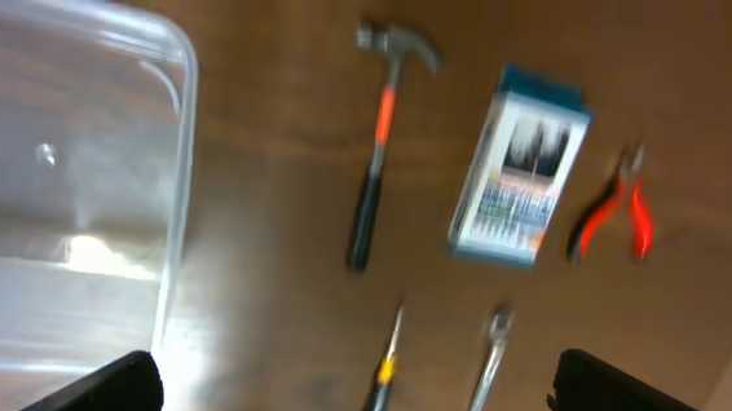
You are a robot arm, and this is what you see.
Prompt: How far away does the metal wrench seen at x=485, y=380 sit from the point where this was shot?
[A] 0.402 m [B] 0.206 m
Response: [A] 0.402 m

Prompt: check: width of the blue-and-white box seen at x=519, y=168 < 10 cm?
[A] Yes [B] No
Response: [A] Yes

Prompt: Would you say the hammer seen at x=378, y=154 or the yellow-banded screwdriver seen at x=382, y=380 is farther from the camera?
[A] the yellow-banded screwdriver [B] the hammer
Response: [A] the yellow-banded screwdriver

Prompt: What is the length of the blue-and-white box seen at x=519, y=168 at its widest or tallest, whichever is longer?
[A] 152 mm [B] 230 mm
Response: [A] 152 mm

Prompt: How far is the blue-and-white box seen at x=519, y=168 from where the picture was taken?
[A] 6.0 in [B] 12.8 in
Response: [B] 12.8 in

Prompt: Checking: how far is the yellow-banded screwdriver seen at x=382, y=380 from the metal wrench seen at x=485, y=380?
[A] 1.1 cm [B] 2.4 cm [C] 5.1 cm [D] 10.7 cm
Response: [D] 10.7 cm

